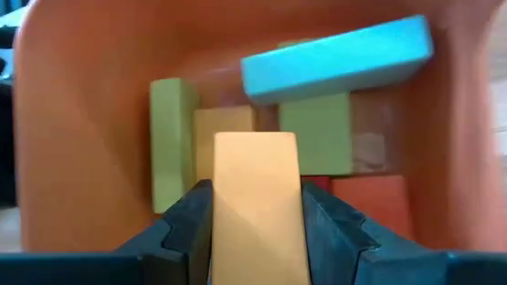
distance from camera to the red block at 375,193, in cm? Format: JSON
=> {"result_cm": 12.9}
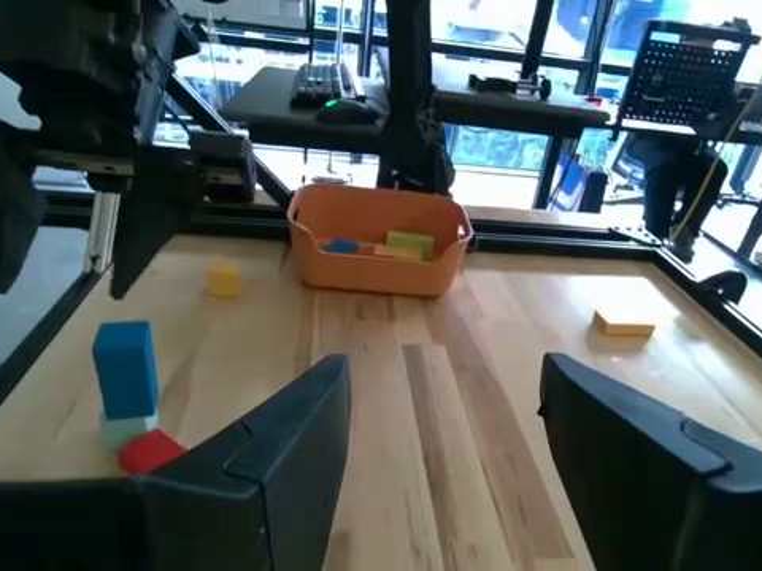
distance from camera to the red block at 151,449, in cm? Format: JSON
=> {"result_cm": 34.8}
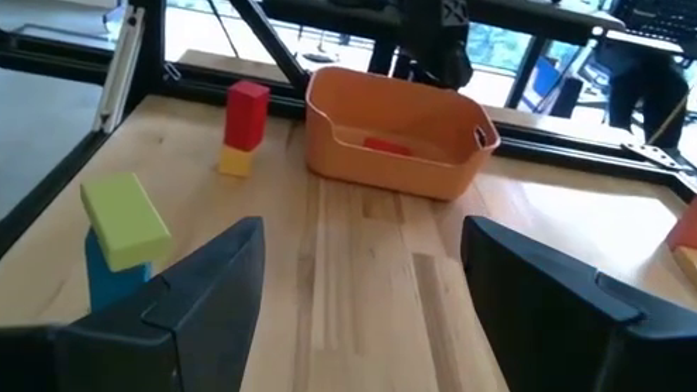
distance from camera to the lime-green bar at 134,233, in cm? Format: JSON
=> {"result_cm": 22.7}
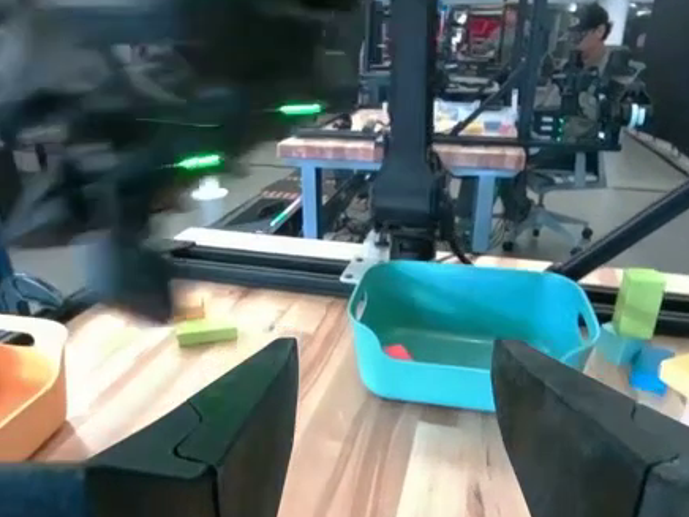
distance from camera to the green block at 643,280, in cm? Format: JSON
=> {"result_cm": 47.2}
